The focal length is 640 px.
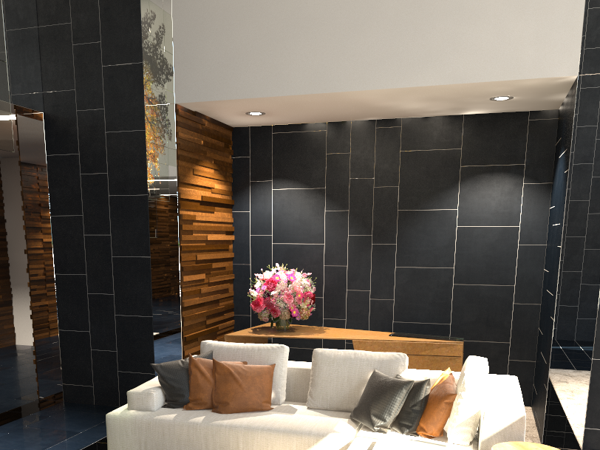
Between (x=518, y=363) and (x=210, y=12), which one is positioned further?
(x=518, y=363)

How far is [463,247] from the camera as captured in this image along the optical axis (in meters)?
6.48

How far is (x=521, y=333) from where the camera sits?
20.7ft

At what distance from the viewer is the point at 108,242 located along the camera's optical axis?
6108mm

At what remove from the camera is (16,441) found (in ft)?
16.2

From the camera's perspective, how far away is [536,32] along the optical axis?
5142 mm

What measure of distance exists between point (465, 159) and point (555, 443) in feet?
9.27

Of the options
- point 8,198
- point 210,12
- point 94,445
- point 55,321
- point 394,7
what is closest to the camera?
point 94,445

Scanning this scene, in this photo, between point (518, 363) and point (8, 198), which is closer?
point (518, 363)

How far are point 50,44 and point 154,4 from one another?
43.2 inches

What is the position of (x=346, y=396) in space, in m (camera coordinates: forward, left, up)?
(4.44, -0.34, -1.21)

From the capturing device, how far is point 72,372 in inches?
245

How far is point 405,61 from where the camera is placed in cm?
539

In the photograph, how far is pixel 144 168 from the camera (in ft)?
19.7

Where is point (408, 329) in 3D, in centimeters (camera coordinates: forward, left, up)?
(660, -113, -107)

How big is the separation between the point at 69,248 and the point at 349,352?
3.15 m

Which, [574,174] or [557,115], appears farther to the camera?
[557,115]

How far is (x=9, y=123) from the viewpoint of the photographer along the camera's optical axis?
4500mm

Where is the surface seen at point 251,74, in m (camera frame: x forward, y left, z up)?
(5.74, 0.41, 1.21)

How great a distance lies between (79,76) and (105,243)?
4.90 feet

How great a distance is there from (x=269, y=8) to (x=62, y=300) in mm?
3252

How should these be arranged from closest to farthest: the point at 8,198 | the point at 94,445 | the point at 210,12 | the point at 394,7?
the point at 94,445 < the point at 394,7 < the point at 210,12 < the point at 8,198

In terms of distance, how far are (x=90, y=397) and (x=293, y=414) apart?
2783mm
